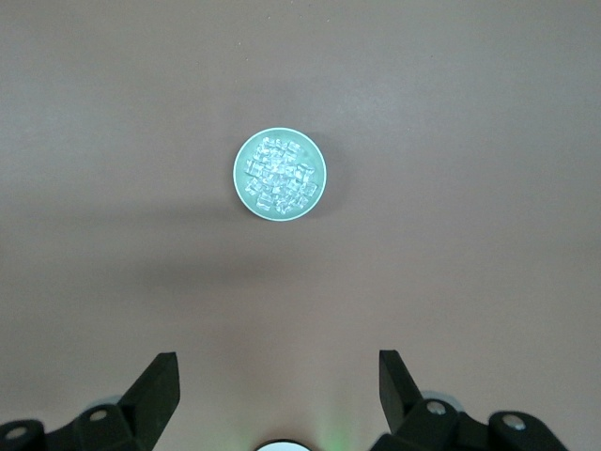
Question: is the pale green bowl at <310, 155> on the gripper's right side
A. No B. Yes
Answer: B

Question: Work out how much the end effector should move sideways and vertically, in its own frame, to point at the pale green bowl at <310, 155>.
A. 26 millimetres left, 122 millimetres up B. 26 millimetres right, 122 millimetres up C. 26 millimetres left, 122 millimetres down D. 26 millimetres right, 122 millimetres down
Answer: B

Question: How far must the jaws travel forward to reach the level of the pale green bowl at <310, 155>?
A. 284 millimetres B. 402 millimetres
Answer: B

